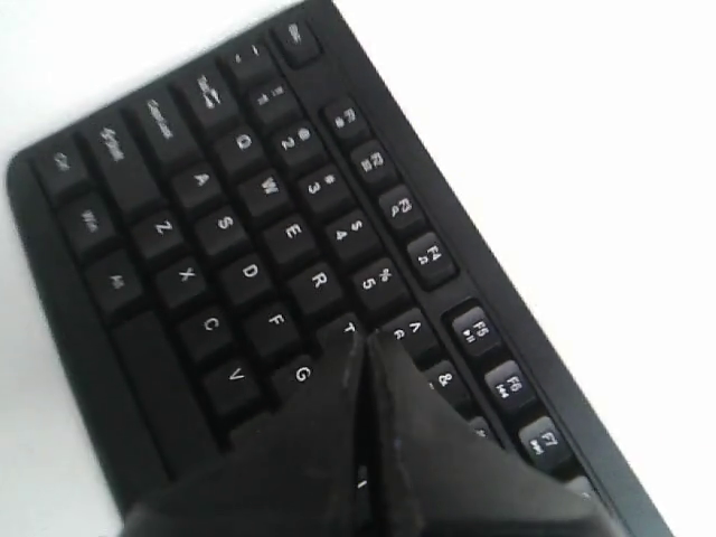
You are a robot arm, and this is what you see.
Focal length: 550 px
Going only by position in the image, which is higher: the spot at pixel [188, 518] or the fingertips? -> the fingertips
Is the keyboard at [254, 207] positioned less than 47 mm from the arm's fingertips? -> no
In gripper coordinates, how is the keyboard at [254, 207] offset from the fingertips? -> left by 35 mm, up by 21 mm and forward by 80 mm
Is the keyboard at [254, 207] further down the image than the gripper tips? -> no
